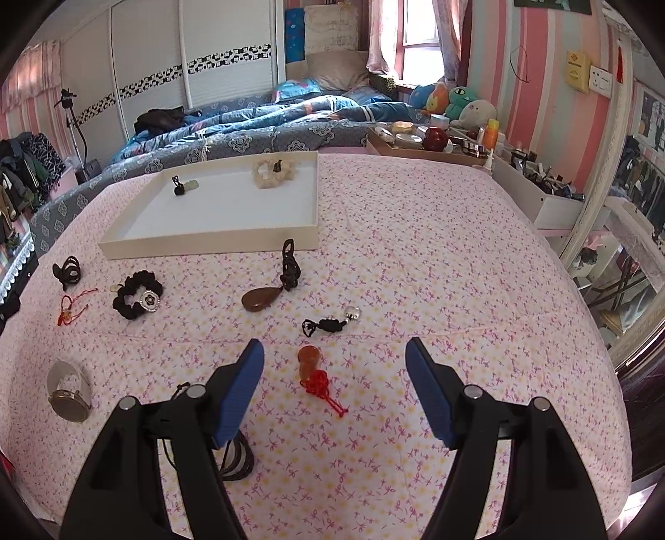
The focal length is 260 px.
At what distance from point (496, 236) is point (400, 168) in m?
0.22

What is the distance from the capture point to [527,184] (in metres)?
0.48

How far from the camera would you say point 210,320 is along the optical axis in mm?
222

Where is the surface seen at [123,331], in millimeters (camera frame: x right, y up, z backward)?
(-226, -63, -202)

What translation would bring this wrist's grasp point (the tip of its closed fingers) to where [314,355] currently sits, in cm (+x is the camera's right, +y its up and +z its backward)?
(-1.6, -2.9, -6.7)

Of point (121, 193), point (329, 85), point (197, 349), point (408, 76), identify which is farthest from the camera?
point (329, 85)

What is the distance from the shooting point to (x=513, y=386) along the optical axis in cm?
17.0

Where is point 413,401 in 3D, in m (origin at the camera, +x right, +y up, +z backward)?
(0.061, -0.098, -0.172)

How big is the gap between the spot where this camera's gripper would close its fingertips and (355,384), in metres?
0.07

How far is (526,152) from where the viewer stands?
0.66 m

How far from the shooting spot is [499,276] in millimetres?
263

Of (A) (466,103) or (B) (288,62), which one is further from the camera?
(B) (288,62)

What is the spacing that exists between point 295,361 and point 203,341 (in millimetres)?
89

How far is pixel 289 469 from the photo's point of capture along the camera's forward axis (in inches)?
5.33

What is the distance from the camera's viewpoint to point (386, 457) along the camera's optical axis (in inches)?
5.58

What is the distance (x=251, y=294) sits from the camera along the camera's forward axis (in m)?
0.24

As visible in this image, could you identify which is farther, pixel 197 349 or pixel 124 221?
pixel 124 221

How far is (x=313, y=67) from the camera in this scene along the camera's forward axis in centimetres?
194.4

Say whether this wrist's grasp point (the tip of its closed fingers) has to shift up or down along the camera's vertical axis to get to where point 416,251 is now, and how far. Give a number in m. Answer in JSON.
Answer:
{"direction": "up", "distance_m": 0.061}

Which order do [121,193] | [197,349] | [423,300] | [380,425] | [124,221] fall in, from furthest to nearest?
1. [121,193]
2. [124,221]
3. [423,300]
4. [197,349]
5. [380,425]

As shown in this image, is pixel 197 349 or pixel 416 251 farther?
pixel 416 251

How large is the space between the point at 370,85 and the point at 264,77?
3.553ft

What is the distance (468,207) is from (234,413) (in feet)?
1.40

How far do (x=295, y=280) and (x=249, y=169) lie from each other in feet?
1.01

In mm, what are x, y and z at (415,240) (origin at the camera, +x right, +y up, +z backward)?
(102, 40, -306)

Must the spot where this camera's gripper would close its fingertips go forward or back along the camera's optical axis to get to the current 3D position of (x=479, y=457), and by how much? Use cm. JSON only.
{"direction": "back", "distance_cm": 8.4}

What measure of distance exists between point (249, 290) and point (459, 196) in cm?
37.1
